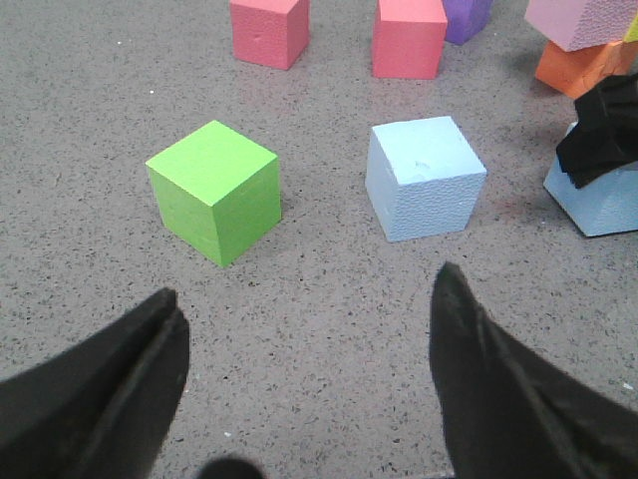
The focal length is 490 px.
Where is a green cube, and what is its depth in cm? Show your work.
Position in the image: (213, 180)
Edge pixels: (178, 142), (260, 235)
Size in the image = √((260 - 178)² + (235 - 142)²) = 124 px
True size ≈ 8.3 cm
Distance = focal length · true size / size in the image = 490 · 8.3 / 124 = 32.8 cm
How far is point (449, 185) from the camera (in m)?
0.32
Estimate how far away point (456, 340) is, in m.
0.10
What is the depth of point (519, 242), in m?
0.35
